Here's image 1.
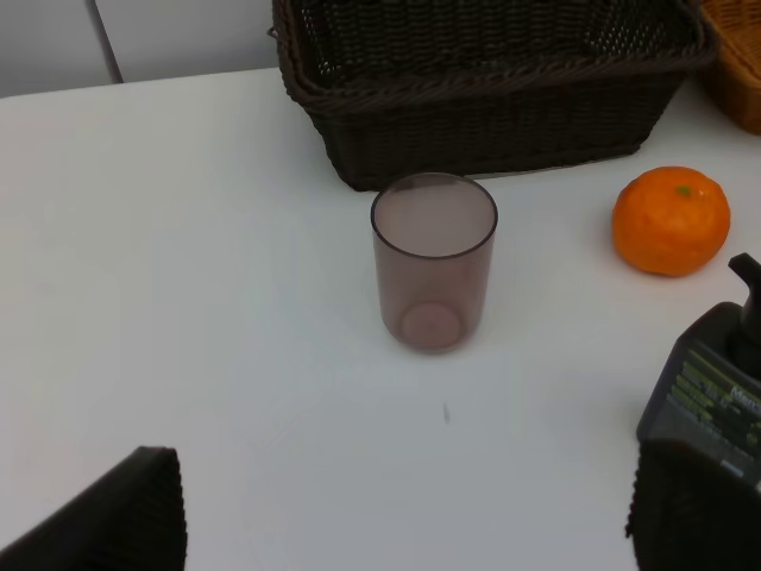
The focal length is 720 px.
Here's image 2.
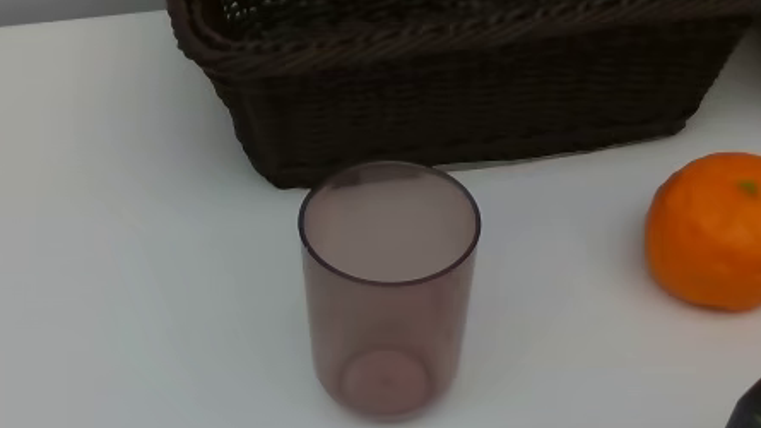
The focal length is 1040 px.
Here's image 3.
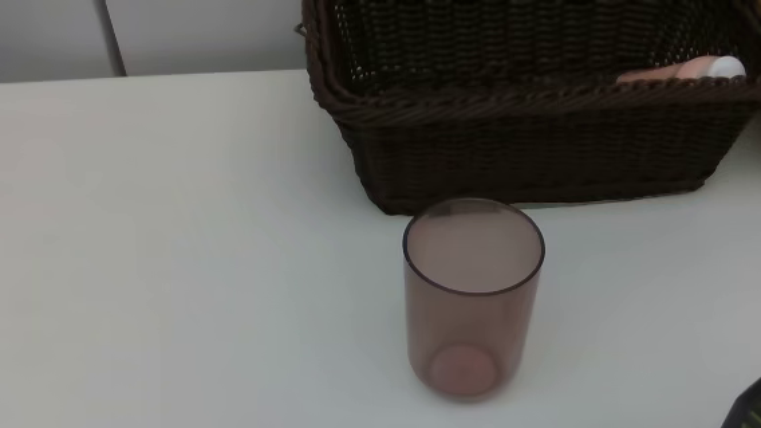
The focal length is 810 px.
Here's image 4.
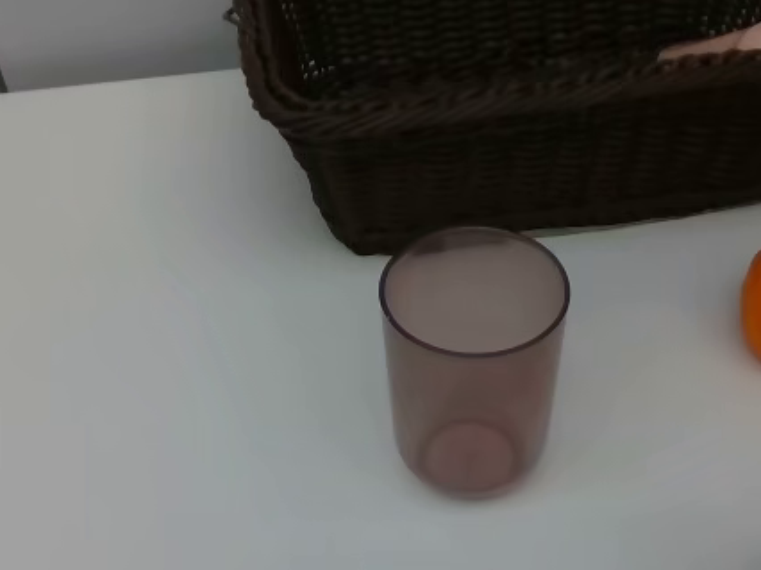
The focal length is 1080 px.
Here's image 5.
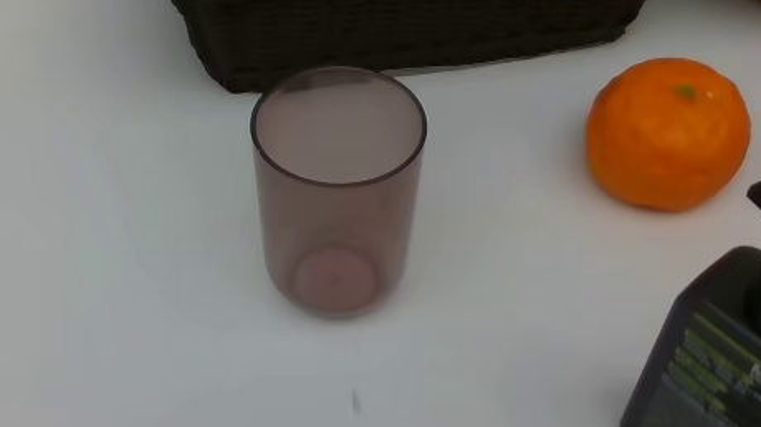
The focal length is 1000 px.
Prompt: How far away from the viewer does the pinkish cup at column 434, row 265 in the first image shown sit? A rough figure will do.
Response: 38 cm

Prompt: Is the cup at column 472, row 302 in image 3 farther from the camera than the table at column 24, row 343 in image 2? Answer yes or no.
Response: no

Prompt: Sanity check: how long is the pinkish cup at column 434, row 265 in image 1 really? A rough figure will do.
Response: 11 cm

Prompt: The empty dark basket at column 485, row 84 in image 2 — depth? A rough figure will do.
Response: 51 cm

